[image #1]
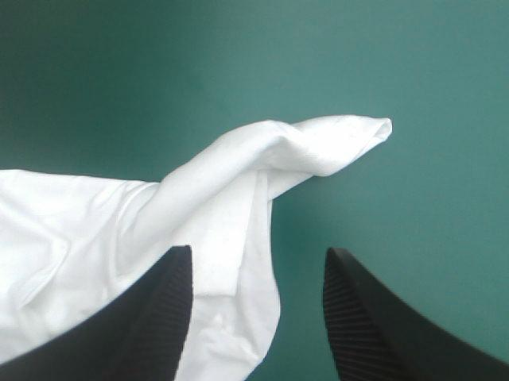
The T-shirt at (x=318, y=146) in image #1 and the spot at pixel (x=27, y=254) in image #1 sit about 7.5 in from each other.
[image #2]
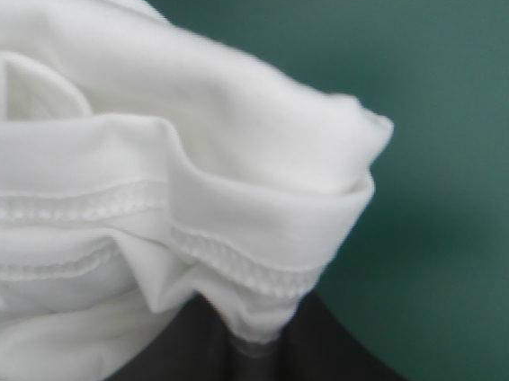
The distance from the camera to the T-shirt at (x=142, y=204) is 3.6 in.
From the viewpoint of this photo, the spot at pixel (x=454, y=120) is 4.8 in away.
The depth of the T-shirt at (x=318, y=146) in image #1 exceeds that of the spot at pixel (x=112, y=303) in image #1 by 5.5 in.
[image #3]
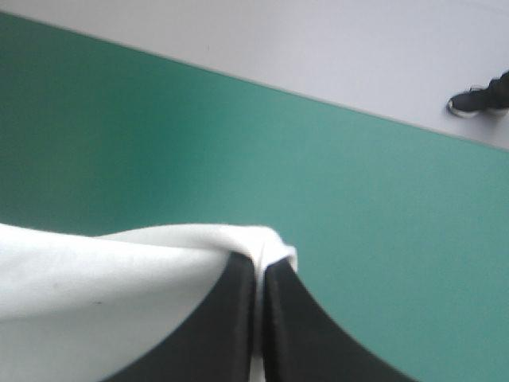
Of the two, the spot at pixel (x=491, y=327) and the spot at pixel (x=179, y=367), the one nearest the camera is the spot at pixel (x=179, y=367).
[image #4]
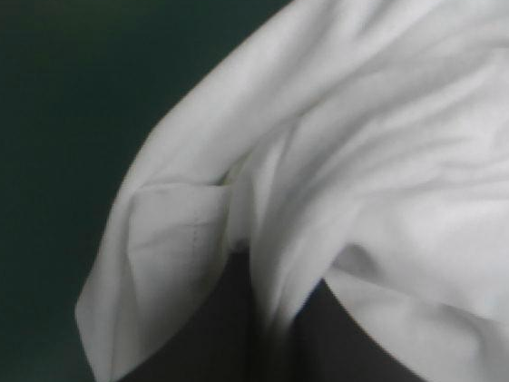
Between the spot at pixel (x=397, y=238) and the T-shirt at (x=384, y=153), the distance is 0.9 in.
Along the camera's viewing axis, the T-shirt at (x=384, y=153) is 4.3 in out.
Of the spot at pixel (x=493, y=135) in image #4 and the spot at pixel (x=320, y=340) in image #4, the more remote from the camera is the spot at pixel (x=493, y=135) in image #4.
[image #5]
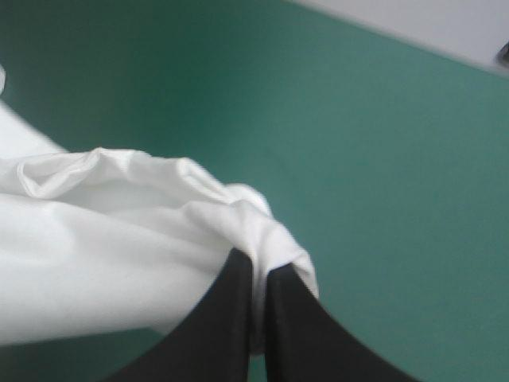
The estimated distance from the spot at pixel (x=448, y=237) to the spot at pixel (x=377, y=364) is 18.2 in.
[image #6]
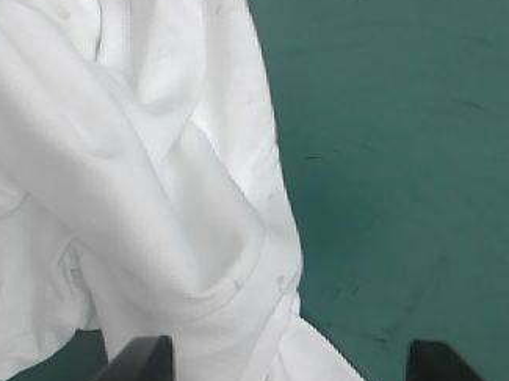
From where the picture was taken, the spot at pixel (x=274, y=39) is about 10.0 in away.
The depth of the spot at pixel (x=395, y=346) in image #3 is 16.9 in.
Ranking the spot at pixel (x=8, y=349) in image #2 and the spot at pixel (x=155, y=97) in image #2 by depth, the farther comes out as the spot at pixel (x=8, y=349) in image #2.
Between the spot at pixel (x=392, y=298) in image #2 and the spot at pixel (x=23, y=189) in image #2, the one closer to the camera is the spot at pixel (x=23, y=189) in image #2.
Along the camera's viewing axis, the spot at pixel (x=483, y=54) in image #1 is 9.3 in out.
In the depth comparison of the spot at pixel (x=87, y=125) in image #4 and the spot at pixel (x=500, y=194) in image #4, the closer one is the spot at pixel (x=500, y=194) in image #4.
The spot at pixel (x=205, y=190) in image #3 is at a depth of 20.3 in.
